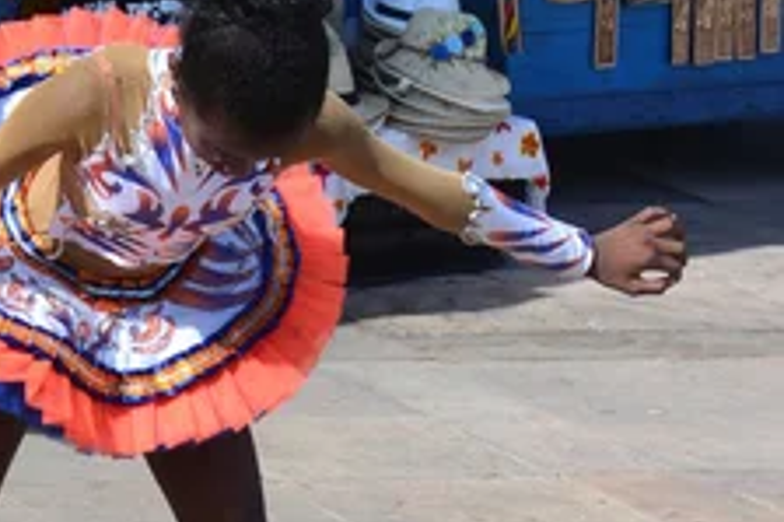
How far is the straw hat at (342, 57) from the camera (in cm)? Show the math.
Opposite edges: (332, 20), (336, 96)
Actual size ≈ 22.7 cm
Apparent size = √((336 - 332)² + (96 - 20)²) = 76 px
Focal length ≈ 3570 px
Depth = focal length · actual size / apparent size = 3570 · 22.7 / 76 = 1066.3 cm
